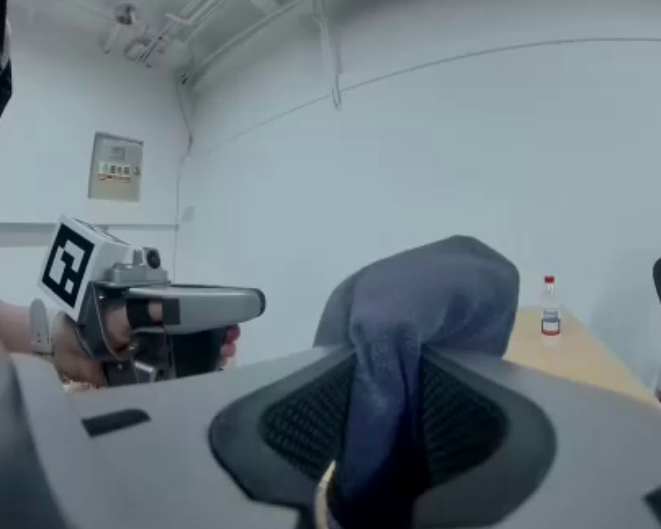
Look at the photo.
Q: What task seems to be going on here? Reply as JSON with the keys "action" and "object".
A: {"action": "gripping or handling with a hand-held gripper", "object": "dark blue-grey fabric"}
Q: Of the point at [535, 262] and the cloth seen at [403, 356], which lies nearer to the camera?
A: cloth seen at [403, 356]
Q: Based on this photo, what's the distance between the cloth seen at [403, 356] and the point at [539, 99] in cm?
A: 142.8
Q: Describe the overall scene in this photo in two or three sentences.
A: The view is from a gripper in a plain room with pale walls, with dark fabric bunched up between its black, textured fingers. On the left, a person's hand holds another gripper device with a black-and-white square marker on it. A clear bottle with a red cap stands on a wooden surface to the right, and a metal panel with a label is mounted on the far wall.
